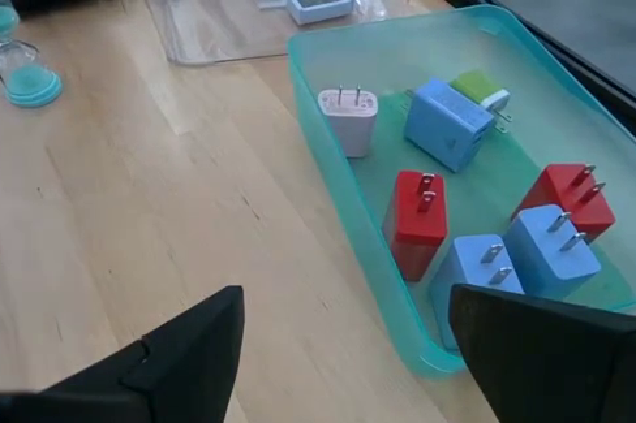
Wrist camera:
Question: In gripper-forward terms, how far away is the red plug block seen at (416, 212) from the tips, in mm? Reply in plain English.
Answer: About 135 mm, forward only.

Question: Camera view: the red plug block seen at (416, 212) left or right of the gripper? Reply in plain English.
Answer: It's right for the red plug block seen at (416, 212).

